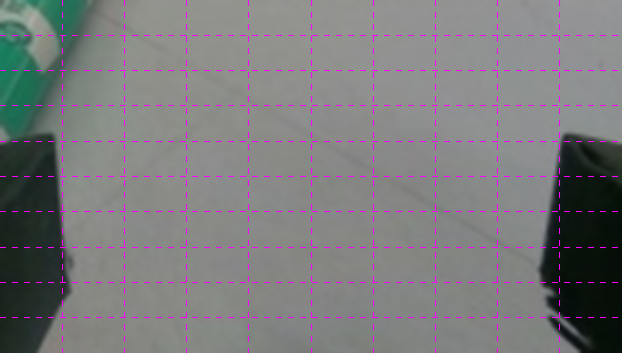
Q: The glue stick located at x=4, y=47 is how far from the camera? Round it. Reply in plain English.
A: 0.16 m.
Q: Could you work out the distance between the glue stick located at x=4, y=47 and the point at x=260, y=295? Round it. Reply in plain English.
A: Roughly 0.09 m in a straight line.
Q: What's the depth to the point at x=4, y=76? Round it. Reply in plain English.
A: Roughly 0.16 m from the viewpoint.
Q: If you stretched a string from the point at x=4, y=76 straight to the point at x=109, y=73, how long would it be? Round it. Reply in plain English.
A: They're about 0.04 m apart.
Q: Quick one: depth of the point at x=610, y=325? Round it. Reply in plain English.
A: Maybe 0.09 m.
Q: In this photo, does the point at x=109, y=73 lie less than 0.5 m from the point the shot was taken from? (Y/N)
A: Y
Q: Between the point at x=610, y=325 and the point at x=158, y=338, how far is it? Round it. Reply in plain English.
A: Best guess: 0.09 m.
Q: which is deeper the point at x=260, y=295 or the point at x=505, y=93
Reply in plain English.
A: It would be the point at x=505, y=93.
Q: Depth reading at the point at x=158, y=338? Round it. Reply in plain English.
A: The camera is 0.15 m from the point at x=158, y=338.
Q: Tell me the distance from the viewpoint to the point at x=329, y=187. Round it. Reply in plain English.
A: I'd estimate 0.18 m.
